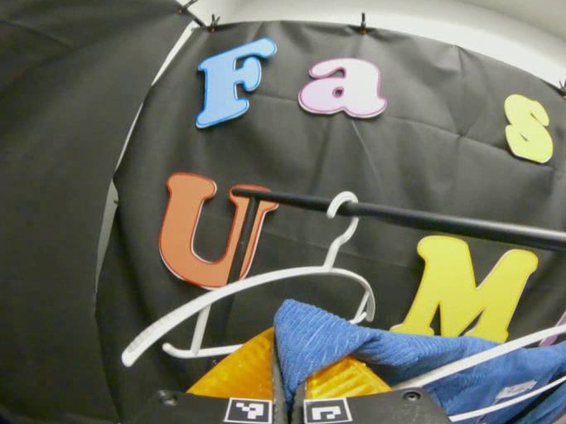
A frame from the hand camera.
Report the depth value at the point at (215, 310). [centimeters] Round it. 55 cm.
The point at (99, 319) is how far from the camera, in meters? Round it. 0.62 m.
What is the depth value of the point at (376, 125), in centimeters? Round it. 56 cm.
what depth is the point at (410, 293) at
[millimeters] 477 mm.
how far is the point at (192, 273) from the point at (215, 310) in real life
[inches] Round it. 5 in.
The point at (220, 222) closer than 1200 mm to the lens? Yes.
